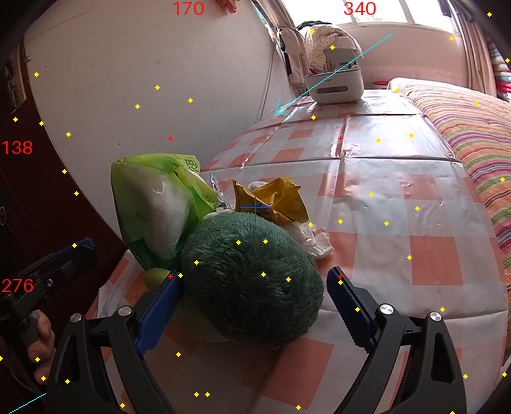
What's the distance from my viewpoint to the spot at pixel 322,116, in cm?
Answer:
about 48.9 centimeters
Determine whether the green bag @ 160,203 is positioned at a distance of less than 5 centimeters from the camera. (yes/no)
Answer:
no
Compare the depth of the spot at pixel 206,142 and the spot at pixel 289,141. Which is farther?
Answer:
the spot at pixel 206,142
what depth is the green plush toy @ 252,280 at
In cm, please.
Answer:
about 8.6 centimeters
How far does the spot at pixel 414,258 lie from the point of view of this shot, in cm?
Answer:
about 13.2 centimeters
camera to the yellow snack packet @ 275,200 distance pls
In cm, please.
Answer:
about 17.3 centimeters
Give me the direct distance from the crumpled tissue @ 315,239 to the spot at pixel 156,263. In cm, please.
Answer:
about 14.0 centimeters
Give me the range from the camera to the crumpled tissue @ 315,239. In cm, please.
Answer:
about 18.2 centimeters
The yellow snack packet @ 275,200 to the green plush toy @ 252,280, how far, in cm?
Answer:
about 9.9 centimeters
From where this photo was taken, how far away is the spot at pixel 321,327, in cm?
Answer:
about 12.9 centimeters
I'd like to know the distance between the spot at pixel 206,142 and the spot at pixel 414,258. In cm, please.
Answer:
about 76.3 centimeters
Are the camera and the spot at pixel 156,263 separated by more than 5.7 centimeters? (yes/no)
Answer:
yes
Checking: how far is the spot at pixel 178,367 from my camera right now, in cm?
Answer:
about 13.5 centimeters
